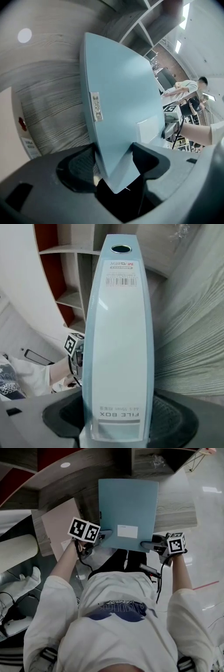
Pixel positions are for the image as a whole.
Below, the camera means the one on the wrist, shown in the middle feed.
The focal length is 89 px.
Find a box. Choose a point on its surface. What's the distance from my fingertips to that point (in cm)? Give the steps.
Where the fingertips would meet: at (113, 385), depth ≈ 10.7 cm
Box: at (121, 342), depth ≈ 6.8 cm
Ahead = object depth - fingertip depth = 6.8 - 10.7 = -3.9 cm
Right of the fingertips ≈ 0.8 cm
Down from the fingertips ≈ -5.4 cm
Straight-line distance = sqrt(ahead^2 + right^2 + down^2) = sqrt((-3.9)^2 + 0.8^2 + (-5.4)^2) = 6.7 cm
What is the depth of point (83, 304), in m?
0.45
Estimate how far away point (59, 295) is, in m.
0.48
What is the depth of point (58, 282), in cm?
42.1
